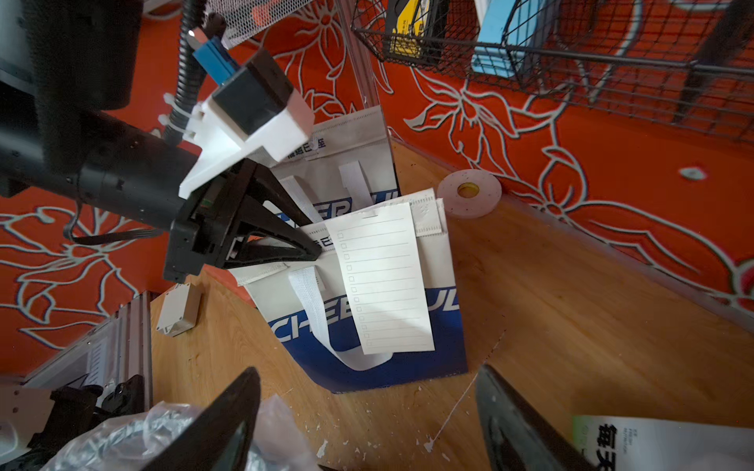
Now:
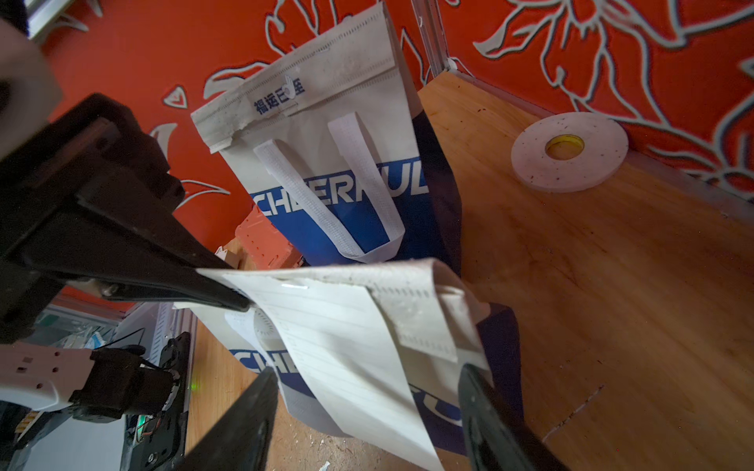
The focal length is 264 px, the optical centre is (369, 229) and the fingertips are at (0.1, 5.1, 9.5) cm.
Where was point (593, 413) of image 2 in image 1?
[502, 346]
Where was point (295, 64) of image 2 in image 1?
[322, 130]
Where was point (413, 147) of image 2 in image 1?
[393, 183]
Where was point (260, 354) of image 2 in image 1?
[303, 313]
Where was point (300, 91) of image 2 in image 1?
[322, 146]
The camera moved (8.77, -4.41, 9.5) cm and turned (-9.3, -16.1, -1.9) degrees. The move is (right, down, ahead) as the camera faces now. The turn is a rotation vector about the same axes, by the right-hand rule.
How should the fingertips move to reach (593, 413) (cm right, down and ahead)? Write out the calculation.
Same point in image 1: (502, 346)
Lens distortion: small
Without the rotation = (502, 346) rotated by (9.3, 16.1, 1.9) degrees = (596, 322)
Disparity in y = 322 - 413 = -91 px
Pixels from centre = 322 - 229 = 93 px
Depth = (focal length × move down - pixels from centre × move ahead) / disparity = (264 × (-4.41) - 93 × 9.5) / (-91) = (-1164.24 - 883.5) / (-91) = -2047.74 / (-91) = 22.5 cm
Right of the camera ≈ 19.2 cm
Down from the camera ≈ 14.7 cm
Offset = (right, down, depth) - fingertips = (19.2, 14.7, 22.5) - (0.1, 5.1, 9.5) = (19.1, 9.6, 13.0) cm
Between the fingers? no
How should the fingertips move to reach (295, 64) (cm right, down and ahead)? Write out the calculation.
Same point in image 1: (322, 130)
Lens distortion: small
Without the rotation = (322, 130) rotated by (9.3, 16.1, 1.9) degrees = (400, 78)
Disparity in x = 400 - 295 = 105 px
Pixels from centre = 400 - 369 = 31 px
Depth = (focal length × move right - pixels from centre × move ahead) / disparity = (264 × 8.77 - 31 × 9.5) / 105 = (2315.28 - 294.5) / 105 = 2020.78 / 105 = 19.2 cm
Right of the camera ≈ -5.3 cm
Down from the camera ≈ -11.2 cm
Offset = (right, down, depth) - fingertips = (-5.3, -11.2, 19.2) - (0.1, 5.1, 9.5) = (-5.4, -16.3, 9.7) cm
Between the fingers? no
